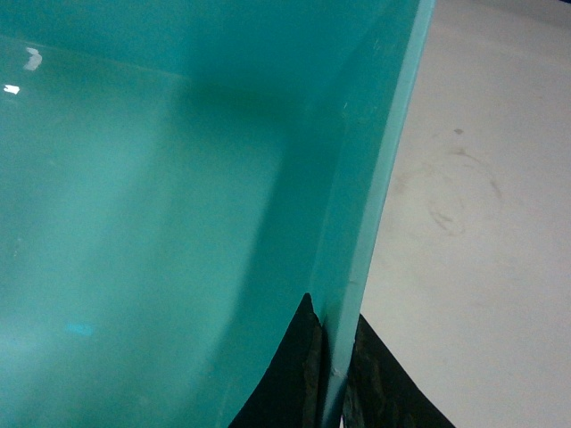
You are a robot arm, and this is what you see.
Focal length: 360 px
Q: What's the camera depth reading for the spot at pixel column 323, row 184? Reply in plain English.
A: Its depth is about 184 mm.
Q: How far away from the viewer does the spot at pixel column 363, row 40 sit? Reply in plain English.
A: I'd estimate 139 mm.
Q: Give me the depth of the spot at pixel column 227, row 189. Reply in plain English.
A: That's 184 mm.
Q: Where along the depth axis is the spot at pixel column 304, row 102, counting from the camera? Reply in plain English.
A: Roughly 191 mm from the viewpoint.
